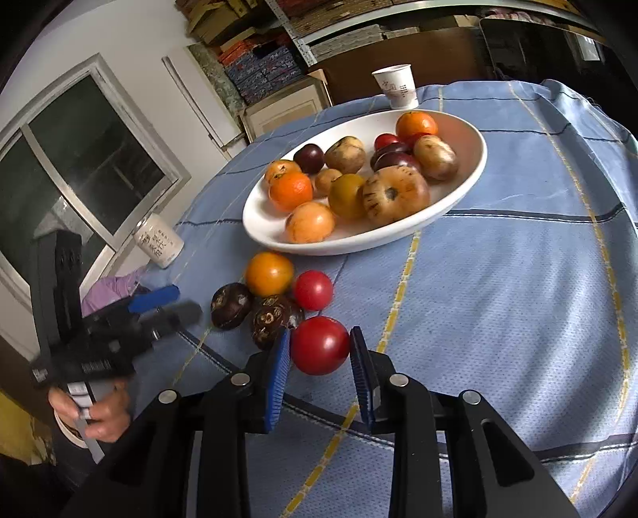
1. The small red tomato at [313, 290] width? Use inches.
It measures about 1.1 inches.
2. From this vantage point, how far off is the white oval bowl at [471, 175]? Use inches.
About 5.3 inches.
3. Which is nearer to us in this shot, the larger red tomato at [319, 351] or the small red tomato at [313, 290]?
Should be the larger red tomato.
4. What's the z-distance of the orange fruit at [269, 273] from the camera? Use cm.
I'd estimate 17.8 centimetres.
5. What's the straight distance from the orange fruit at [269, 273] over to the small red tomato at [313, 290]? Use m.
~0.039 metres
